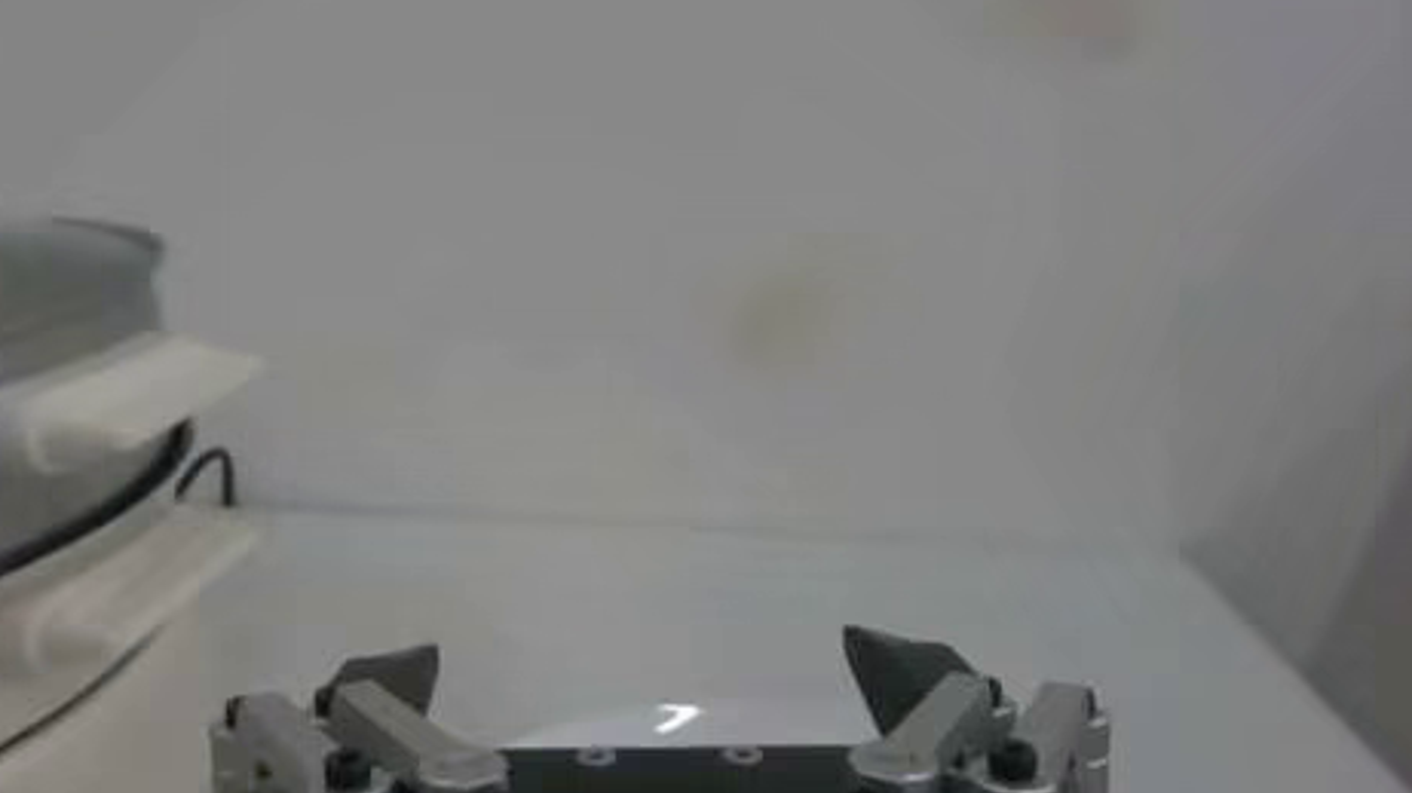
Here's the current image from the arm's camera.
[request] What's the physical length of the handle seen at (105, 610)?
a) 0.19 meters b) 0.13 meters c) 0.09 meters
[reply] c)
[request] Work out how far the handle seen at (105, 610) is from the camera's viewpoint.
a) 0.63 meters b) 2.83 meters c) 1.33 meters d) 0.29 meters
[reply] d)
